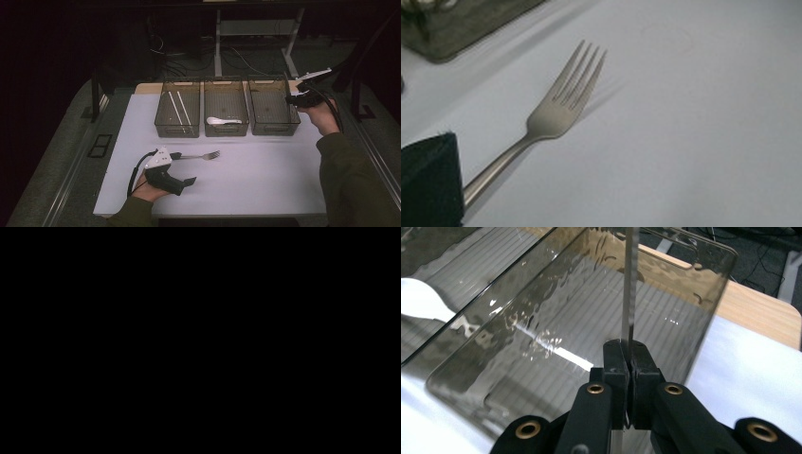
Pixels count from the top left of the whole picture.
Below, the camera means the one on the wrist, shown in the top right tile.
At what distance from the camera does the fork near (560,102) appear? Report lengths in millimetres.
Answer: 214 millimetres
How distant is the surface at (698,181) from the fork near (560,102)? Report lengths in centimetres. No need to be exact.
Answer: 9 centimetres
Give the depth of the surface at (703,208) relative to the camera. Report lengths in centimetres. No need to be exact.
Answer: 17 centimetres
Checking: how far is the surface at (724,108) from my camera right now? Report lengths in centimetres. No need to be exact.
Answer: 23 centimetres
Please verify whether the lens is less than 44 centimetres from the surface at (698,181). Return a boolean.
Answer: true
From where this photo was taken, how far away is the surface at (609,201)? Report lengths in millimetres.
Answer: 170 millimetres
